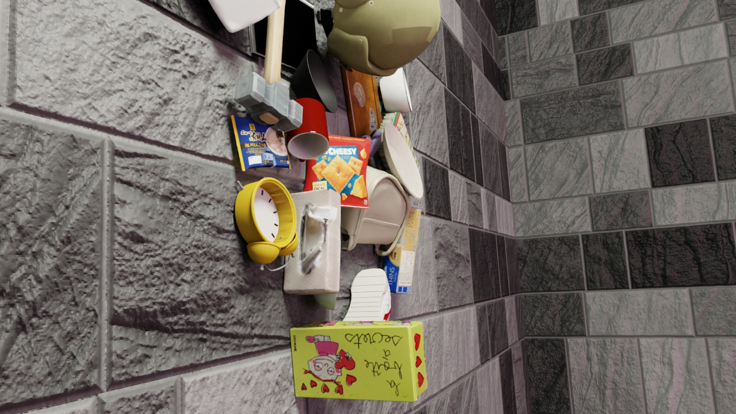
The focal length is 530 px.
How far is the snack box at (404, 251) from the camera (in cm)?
125.6
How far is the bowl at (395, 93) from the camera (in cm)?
135.6
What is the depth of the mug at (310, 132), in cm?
95.2
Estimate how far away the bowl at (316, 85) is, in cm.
99.6
